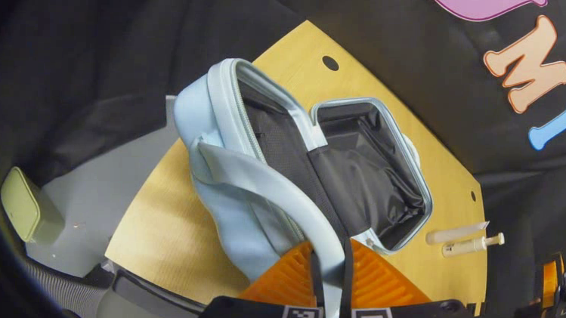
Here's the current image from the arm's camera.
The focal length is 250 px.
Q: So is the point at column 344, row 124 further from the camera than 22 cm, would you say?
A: Yep.
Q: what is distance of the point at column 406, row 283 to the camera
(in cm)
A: Roughly 8.2 cm.
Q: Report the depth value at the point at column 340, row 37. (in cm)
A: Close to 59.9 cm.
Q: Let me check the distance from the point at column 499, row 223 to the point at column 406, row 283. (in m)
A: Straight line: 1.123 m.
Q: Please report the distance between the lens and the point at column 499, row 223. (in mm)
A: Roughly 718 mm from the viewpoint.
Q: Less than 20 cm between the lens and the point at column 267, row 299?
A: Yep.
